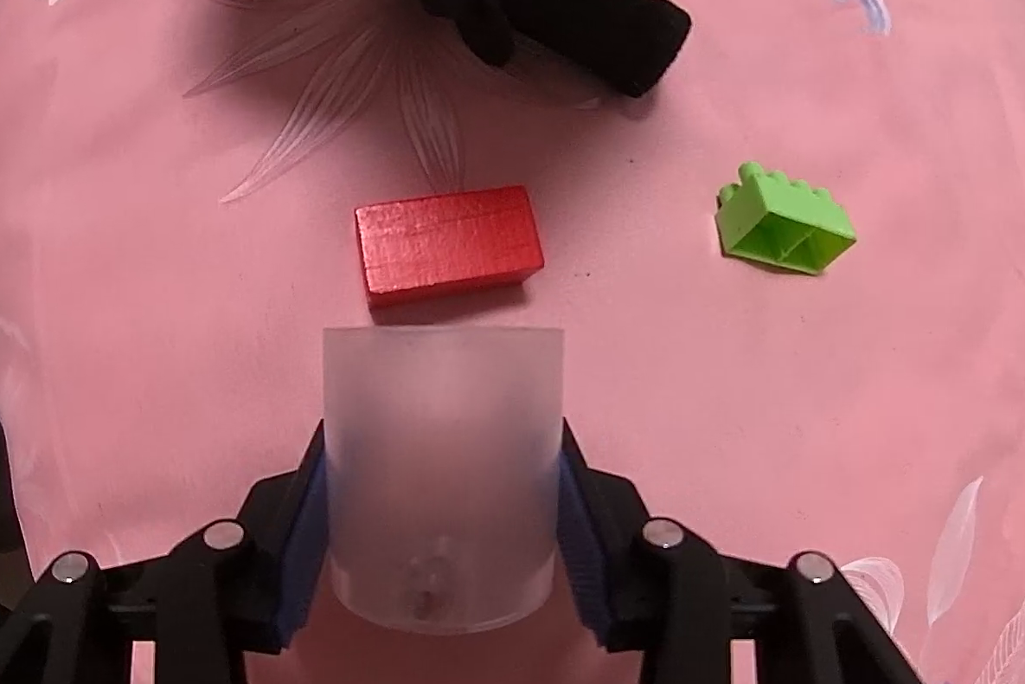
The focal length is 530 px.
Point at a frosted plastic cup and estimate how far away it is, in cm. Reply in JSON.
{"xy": [444, 474], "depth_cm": 8.0}
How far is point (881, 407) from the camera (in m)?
0.131
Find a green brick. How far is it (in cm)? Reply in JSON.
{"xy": [784, 224], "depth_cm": 12.8}
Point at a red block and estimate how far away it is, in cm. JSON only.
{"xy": [447, 246], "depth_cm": 11.3}
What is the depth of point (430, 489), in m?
0.080
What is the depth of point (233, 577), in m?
0.068
